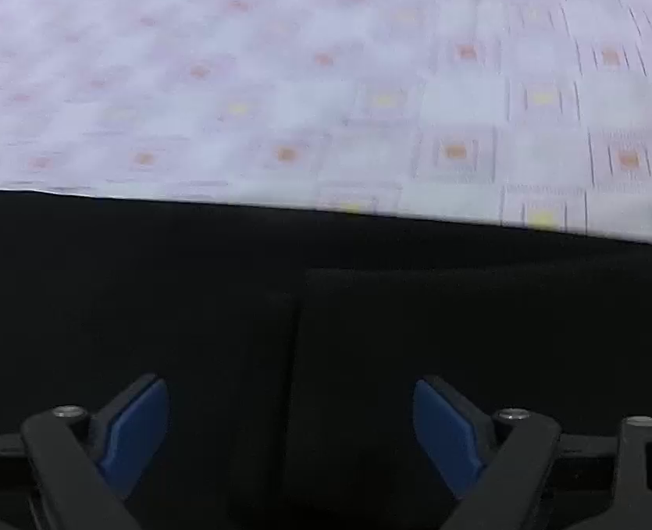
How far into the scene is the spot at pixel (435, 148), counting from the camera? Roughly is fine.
27 centimeters.
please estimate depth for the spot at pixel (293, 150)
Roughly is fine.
29 centimeters.
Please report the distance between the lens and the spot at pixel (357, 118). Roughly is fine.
29 centimeters.
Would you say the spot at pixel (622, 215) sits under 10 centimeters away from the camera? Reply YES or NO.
NO.
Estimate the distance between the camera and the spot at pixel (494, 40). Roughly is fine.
30 centimeters.
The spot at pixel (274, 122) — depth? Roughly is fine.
30 centimeters.
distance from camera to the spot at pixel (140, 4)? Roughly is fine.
43 centimeters.
